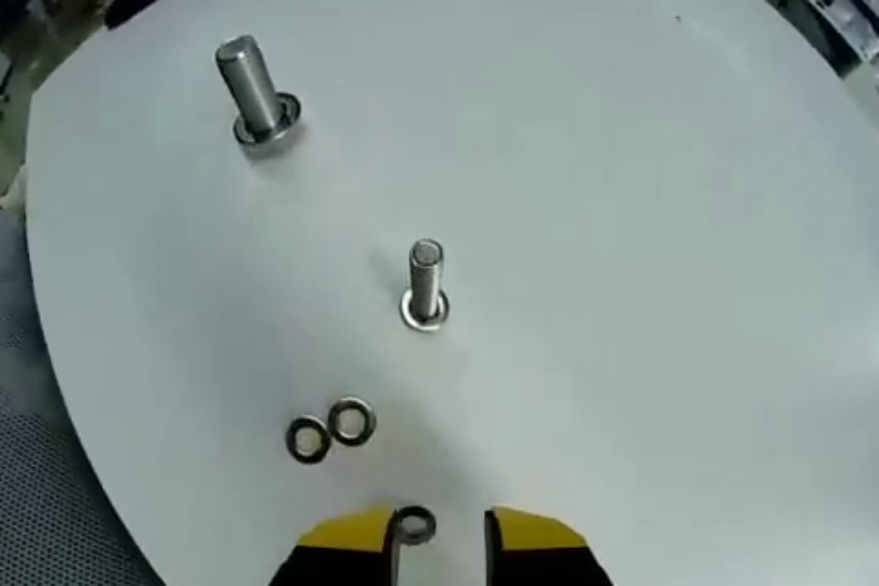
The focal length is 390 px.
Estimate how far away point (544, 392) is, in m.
0.16
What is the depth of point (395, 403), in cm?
15.7
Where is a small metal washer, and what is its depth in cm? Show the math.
Location: (349, 405)
Endpoints: (327, 421), (375, 421)
Apparent size = 375 - 327 = 48 px
Actual size ~ 2.0 cm
Distance = focal length * actual size / apparent size = 390 * 2.0 / 48 = 16.2 cm
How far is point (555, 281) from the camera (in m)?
0.17
